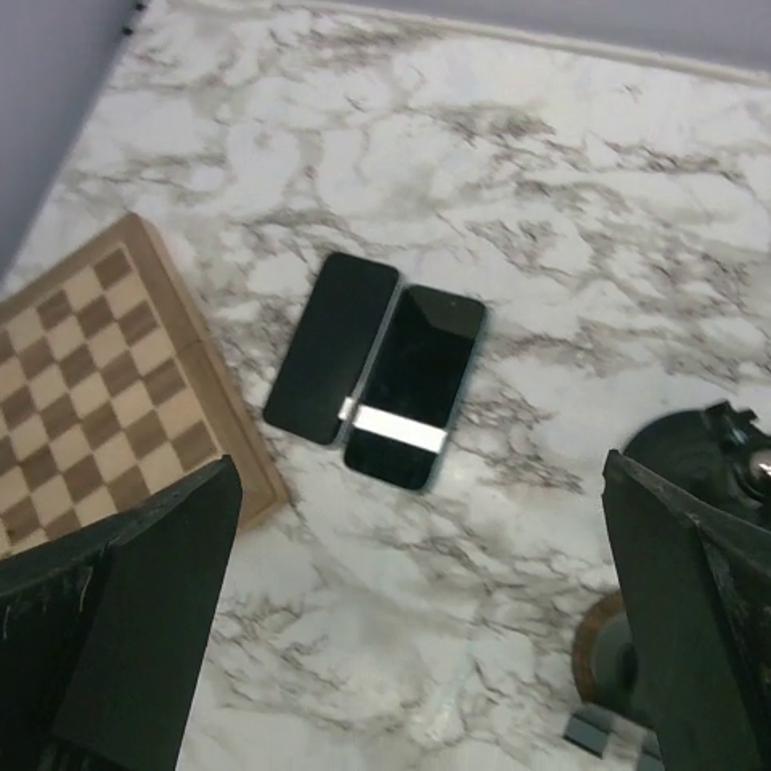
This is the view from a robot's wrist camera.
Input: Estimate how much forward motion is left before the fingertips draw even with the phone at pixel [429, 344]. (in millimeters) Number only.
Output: 242
